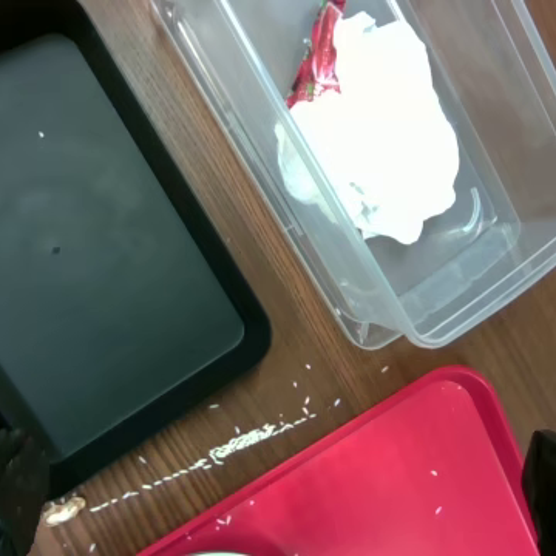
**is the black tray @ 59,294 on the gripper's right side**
Nope

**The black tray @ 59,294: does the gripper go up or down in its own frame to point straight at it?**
down

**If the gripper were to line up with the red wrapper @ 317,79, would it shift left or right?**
right

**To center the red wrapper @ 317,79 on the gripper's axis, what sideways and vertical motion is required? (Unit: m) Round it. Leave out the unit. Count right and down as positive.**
0.02, -0.04

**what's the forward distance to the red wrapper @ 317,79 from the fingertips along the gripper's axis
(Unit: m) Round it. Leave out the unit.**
0.32

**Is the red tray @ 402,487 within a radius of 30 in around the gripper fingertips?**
Yep

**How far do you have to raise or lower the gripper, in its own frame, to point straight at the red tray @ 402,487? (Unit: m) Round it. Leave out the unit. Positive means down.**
0.26

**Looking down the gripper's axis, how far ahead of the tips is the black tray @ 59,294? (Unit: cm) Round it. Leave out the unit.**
22

